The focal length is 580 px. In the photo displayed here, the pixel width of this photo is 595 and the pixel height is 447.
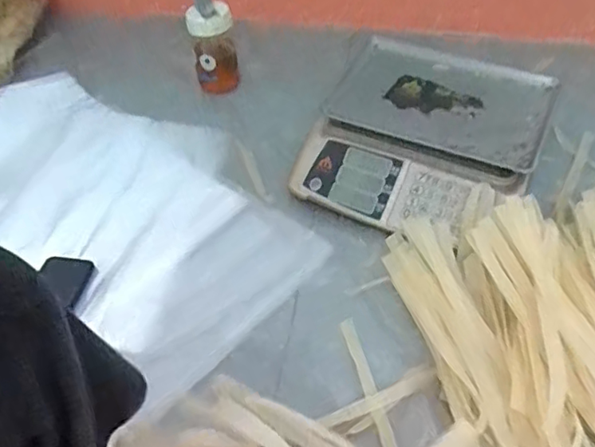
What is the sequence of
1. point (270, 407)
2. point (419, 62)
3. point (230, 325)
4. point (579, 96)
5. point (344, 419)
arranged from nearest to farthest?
point (270, 407)
point (344, 419)
point (230, 325)
point (419, 62)
point (579, 96)

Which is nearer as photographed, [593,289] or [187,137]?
[593,289]

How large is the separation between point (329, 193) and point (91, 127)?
0.448 metres

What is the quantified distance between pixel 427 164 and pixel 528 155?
0.140m

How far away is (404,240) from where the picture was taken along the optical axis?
81.1 centimetres

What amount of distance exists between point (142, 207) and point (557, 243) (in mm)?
592

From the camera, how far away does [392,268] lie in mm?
783

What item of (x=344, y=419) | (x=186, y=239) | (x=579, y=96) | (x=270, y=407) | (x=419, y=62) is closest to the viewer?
(x=270, y=407)

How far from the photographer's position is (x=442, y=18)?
1.257 meters

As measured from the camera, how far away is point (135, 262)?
0.846m

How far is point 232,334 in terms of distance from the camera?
2.481 feet

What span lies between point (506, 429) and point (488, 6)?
3.007 ft

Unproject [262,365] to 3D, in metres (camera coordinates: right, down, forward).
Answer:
(-0.045, 0.182, 0.736)

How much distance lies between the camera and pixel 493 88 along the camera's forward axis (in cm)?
94.6

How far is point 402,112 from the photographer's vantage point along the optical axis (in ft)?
2.977

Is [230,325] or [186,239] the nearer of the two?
[230,325]

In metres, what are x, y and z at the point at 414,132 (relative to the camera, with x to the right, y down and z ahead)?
(0.180, -0.140, 0.886)

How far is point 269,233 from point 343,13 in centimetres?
78.4

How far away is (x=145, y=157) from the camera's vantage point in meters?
0.945

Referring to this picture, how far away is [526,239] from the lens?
0.704 metres

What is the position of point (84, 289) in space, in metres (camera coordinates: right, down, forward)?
(-0.302, 0.094, 0.820)

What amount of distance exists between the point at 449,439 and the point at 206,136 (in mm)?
648

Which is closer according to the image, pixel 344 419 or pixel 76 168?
pixel 344 419
